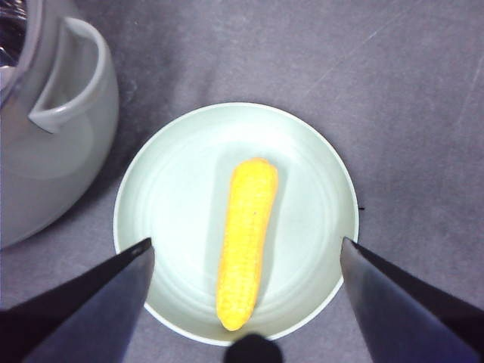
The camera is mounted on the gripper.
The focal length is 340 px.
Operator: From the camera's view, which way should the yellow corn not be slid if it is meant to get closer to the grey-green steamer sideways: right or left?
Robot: right
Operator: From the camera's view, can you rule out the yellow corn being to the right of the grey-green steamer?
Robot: no
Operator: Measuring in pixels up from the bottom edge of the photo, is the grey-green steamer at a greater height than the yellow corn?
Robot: yes
